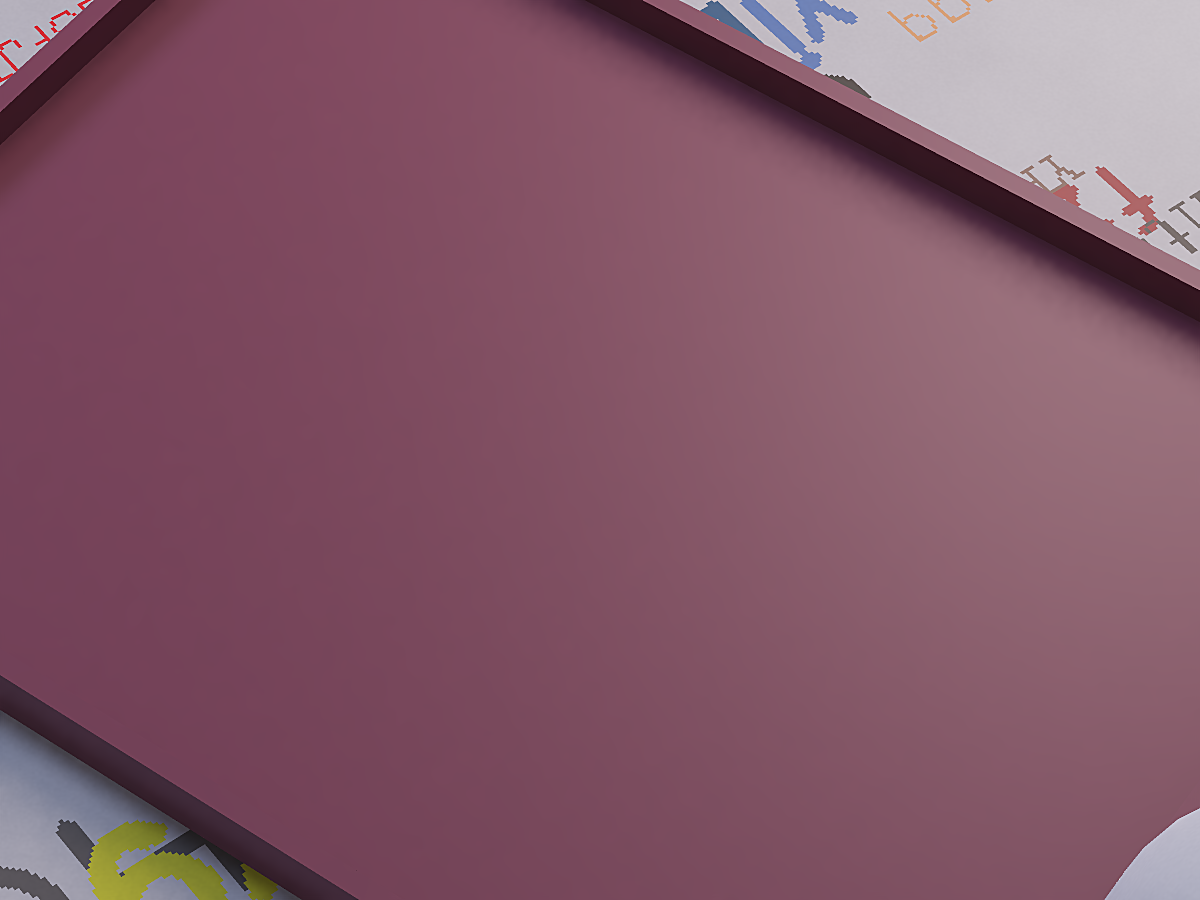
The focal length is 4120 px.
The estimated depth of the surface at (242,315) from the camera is 67 cm.
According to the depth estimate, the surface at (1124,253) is 67 cm from the camera.
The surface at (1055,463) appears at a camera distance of 66 cm.
